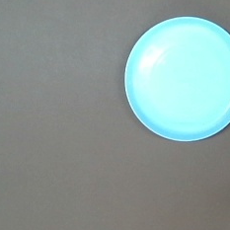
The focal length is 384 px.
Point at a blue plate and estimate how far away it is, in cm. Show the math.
Position in the image: (186, 80)
Endpoints: (186, 17), (186, 141)
Span in pixels = 141 − 17 = 124 px
True span ≈ 18.8 cm
Distance = focal length × true span ÷ span in pixels = 384 × 18.8 ÷ 124 = 58.2 cm
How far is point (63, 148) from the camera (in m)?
0.631
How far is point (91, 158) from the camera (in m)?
0.630
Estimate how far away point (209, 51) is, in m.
0.582
